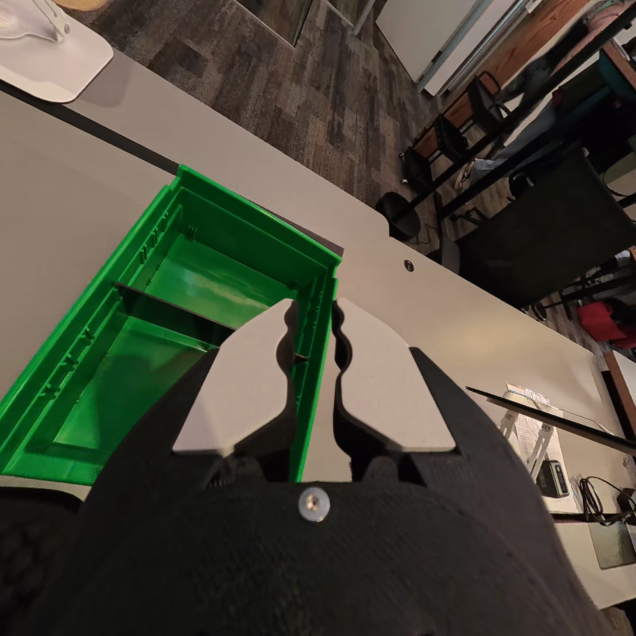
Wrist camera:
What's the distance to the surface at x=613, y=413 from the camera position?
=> Looks like 105.1 centimetres.
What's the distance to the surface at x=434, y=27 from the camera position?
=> Looks like 291.7 centimetres.
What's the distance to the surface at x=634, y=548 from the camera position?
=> Looks like 77.0 centimetres.
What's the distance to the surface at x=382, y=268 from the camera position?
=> Looks like 56.7 centimetres.
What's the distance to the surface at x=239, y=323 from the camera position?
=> Looks like 36.0 centimetres.
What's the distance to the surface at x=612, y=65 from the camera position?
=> Looks like 143.2 centimetres.
